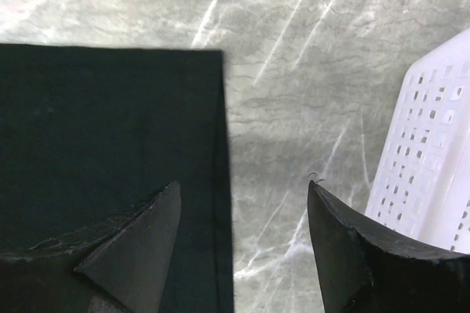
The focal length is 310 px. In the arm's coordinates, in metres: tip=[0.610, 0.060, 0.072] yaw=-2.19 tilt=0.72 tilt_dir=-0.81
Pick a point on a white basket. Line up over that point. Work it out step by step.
White basket: at (434, 188)
Where the gripper would land: (233, 166)
Offset right in the image ≈ 0.067 m
Offset up in the image ≈ 0.011 m (measured in the arm's xy plane; from this camera angle, the point appears below the landing spot)
Image right, in the arm's axes = (cos(yaw), sin(yaw)) = (cos(-2.19), sin(-2.19)) = (-0.580, -0.814)
Image up, in the arm's axes = (-sin(yaw), cos(yaw)) = (0.814, -0.580)
Move = offset right · image right + offset up · image up = 0.067 · (-0.580, -0.814) + 0.011 · (0.814, -0.580) = (-0.030, -0.061) m
New position = tip + move = (0.610, 0.060) + (-0.030, -0.061) = (0.580, -0.001) m
Distance to move = √((-0.030)² + (-0.061)²) = 0.068 m
Lined up before the move (within 0.02 m)? 0.068 ≥ 0.02, so no
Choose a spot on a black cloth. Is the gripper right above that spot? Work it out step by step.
Black cloth: at (103, 126)
Where the gripper would land: (233, 166)
Offset right in the image ≈ -0.078 m
Offset up in the image ≈ 0.028 m
Image right, in the arm's axes = (cos(yaw), sin(yaw)) = (cos(-2.19), sin(-2.19)) = (-0.580, -0.814)
Image up, in the arm's axes = (-sin(yaw), cos(yaw)) = (0.814, -0.580)
Move = offset right · image right + offset up · image up = -0.078 · (-0.580, -0.814) + 0.028 · (0.814, -0.580) = (0.068, 0.047) m
New position = tip + move = (0.610, 0.060) + (0.068, 0.047) = (0.678, 0.107) m
Distance to move = √(0.068² + 0.047²) = 0.083 m
Lined up (within 0.02 m)? 0.083 ≥ 0.02, so no
